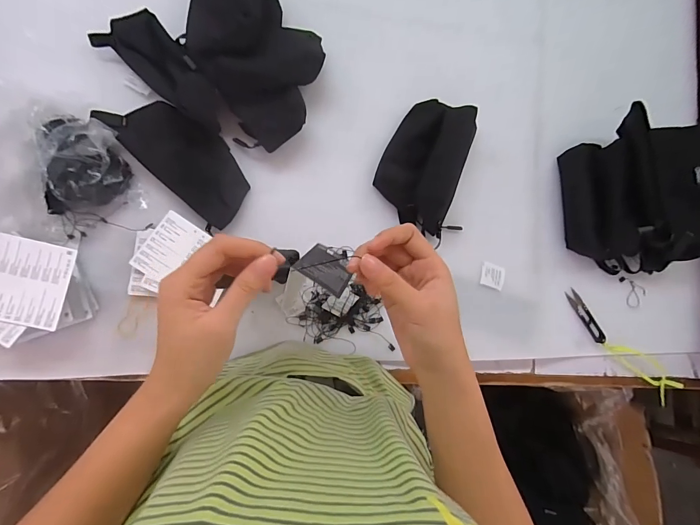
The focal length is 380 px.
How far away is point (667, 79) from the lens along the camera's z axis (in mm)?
640

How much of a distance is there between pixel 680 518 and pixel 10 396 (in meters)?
2.260

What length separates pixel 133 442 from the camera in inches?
10.07

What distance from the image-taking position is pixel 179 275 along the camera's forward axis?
0.245 metres

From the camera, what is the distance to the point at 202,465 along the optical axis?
0.234m

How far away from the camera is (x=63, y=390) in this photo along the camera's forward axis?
0.796 metres

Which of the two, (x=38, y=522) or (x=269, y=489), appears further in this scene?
(x=38, y=522)

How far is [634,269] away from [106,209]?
851 millimetres

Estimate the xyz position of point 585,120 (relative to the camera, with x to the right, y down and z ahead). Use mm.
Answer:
(416, -251, 657)

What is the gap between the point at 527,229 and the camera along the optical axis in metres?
0.632

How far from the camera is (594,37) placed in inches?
26.22

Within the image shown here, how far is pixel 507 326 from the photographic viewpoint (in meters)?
0.597

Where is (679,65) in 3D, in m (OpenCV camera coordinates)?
(0.577, -0.344, 0.650)

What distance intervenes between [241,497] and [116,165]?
484mm

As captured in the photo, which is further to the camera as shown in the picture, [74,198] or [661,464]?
[661,464]

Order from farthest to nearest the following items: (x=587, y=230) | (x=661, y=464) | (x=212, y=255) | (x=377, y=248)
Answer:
(x=661, y=464) → (x=587, y=230) → (x=377, y=248) → (x=212, y=255)

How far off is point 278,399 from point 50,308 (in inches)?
13.42

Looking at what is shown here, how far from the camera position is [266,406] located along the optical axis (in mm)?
289

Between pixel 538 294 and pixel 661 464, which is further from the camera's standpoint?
pixel 661 464

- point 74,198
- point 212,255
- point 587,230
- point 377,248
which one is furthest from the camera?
point 587,230

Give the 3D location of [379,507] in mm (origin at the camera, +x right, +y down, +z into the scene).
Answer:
(18, 144, 222)

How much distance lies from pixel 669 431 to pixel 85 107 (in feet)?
6.866

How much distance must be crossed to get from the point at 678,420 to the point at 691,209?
1349 millimetres
